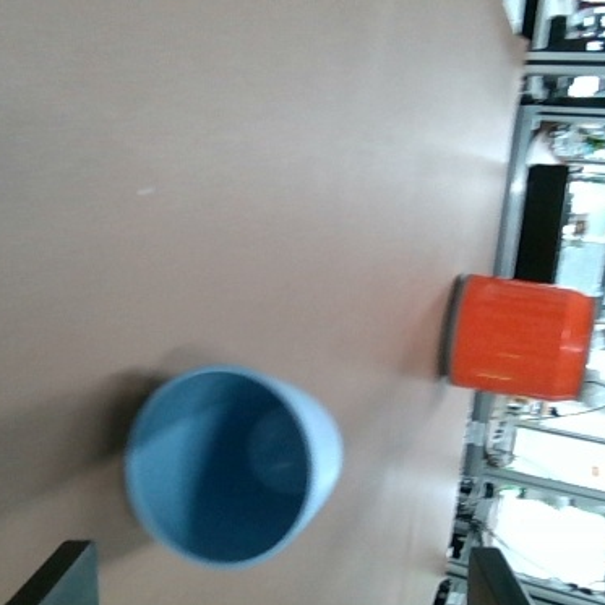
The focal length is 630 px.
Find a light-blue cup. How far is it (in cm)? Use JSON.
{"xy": [232, 451], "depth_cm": 31.5}
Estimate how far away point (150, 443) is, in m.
0.26
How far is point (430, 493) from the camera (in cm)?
110.6
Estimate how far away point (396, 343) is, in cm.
66.6
